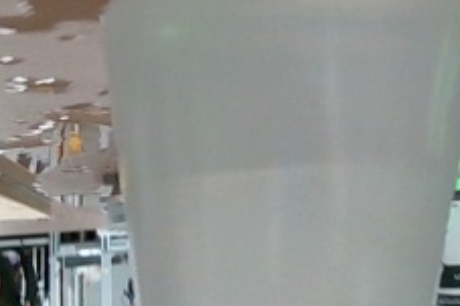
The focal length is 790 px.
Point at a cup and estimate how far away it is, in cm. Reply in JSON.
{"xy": [292, 80], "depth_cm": 11.8}
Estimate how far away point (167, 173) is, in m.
0.126
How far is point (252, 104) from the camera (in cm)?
11.8
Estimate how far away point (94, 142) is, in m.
0.415
